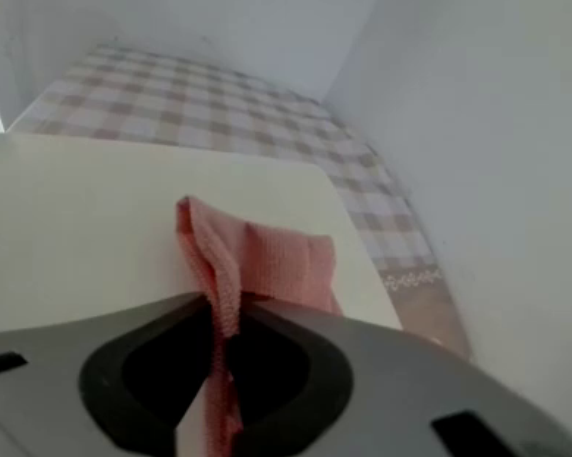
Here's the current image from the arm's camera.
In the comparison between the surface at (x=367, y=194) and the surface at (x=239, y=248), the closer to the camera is the surface at (x=239, y=248).
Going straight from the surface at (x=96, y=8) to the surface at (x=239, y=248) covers 0.672 m.
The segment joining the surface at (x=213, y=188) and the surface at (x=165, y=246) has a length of 0.059 m.
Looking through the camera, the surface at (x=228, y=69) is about 0.468 m away.
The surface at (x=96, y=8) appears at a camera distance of 0.229 m.
